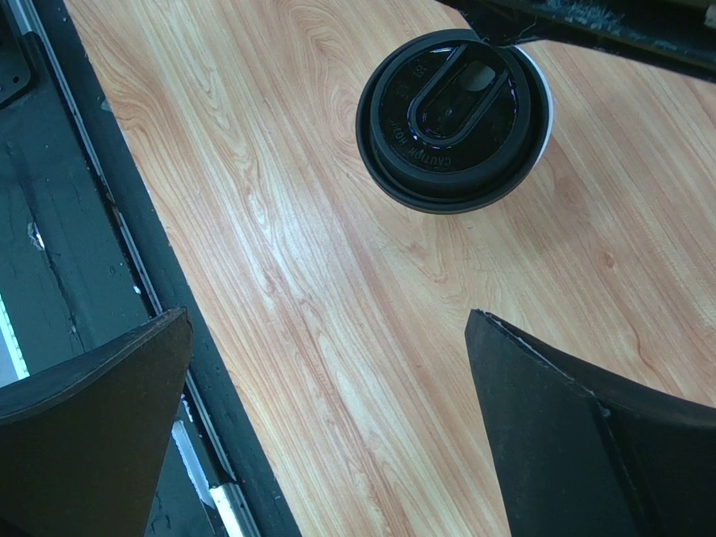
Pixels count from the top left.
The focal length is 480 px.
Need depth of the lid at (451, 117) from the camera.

~22.2 centimeters.

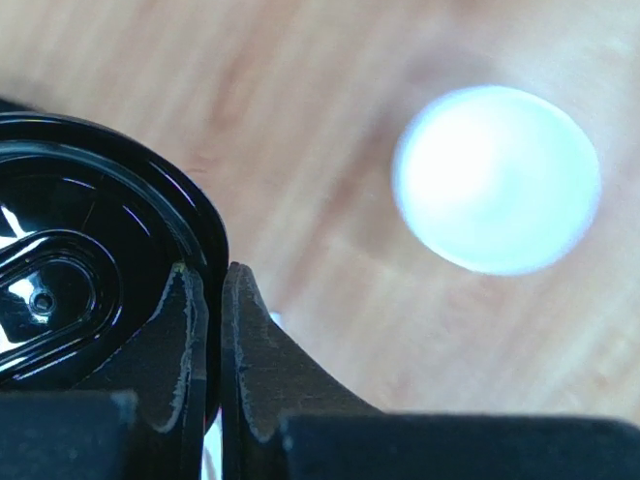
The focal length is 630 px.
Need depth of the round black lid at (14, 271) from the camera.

~14.0 centimeters.

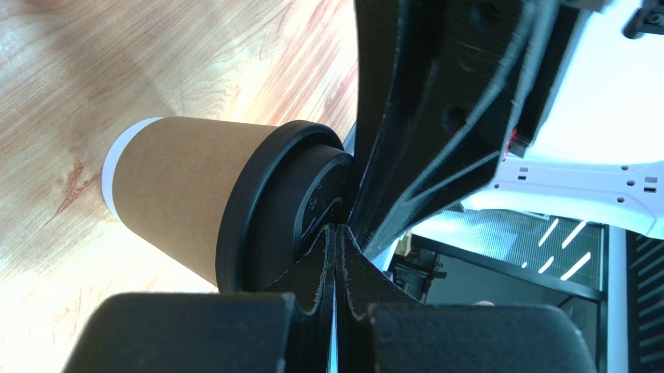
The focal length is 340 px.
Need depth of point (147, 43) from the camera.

~15.8 centimeters.

